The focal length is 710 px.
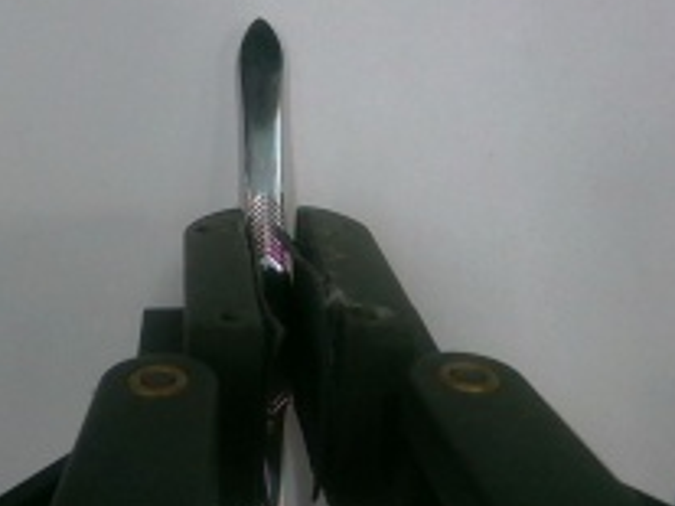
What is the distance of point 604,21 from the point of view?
0.128 meters

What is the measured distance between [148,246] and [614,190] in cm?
7.4

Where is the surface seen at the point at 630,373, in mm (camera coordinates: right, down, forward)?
(43, 18, 114)

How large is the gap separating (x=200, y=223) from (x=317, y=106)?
0.095 feet

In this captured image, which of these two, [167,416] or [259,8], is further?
[259,8]

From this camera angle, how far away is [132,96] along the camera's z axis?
0.382 feet

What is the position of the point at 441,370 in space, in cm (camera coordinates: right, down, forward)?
(1.1, 1.2, 7.7)

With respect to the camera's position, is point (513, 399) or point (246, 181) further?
point (246, 181)

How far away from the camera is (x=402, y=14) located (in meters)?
0.124

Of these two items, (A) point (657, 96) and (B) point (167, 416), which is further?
(A) point (657, 96)

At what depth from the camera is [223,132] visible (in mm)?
116

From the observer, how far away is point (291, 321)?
96mm

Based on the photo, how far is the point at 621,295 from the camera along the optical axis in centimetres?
11.7

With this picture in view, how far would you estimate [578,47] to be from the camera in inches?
4.96

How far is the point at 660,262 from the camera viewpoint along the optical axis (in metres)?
0.119

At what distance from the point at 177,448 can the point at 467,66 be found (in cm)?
8.6

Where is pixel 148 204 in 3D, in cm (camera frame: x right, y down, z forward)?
(-3.1, -0.8, 11.2)

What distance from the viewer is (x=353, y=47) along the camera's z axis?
0.122 meters

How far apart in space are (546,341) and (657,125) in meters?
0.040

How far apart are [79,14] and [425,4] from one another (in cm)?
5.9

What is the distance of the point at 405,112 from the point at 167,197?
41 mm
